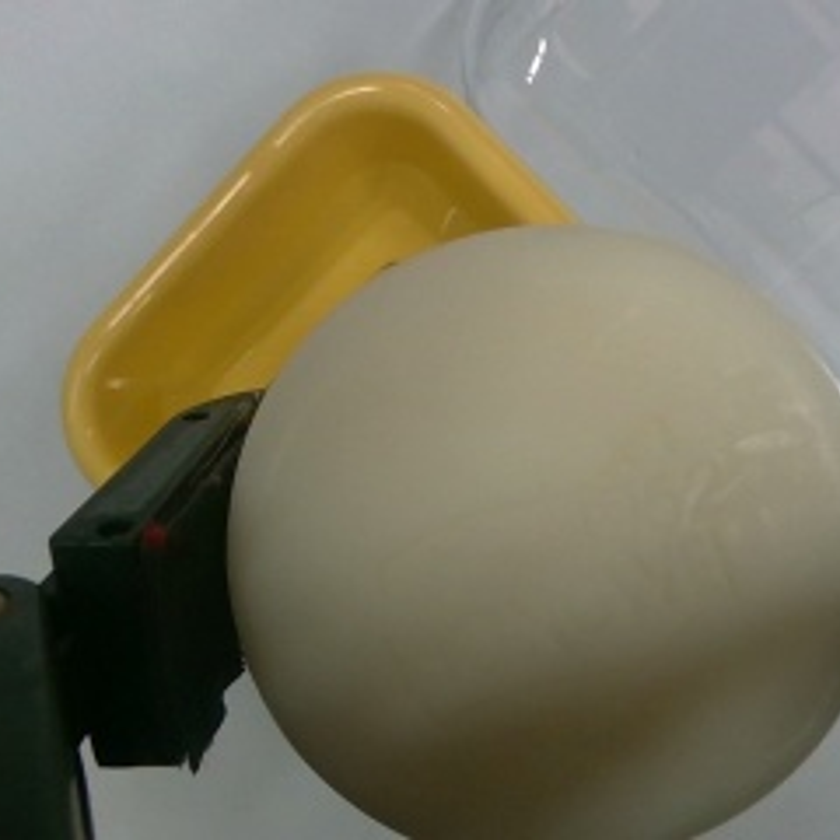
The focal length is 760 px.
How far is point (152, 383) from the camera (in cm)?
14.6
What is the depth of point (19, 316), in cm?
17.5
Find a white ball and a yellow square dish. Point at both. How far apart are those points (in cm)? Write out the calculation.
White ball: at (558, 533), depth ≈ 6.7 cm
Yellow square dish: at (376, 176), depth ≈ 14.7 cm
Difference in the image plane ≈ 6.2 cm
Depth difference = 14.7 - 6.7 = 8.0 cm
Distance = √(difference in the image plane² + depth difference²) = √(6.2² + 8.0²) = 10.1 cm
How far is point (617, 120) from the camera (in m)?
0.158
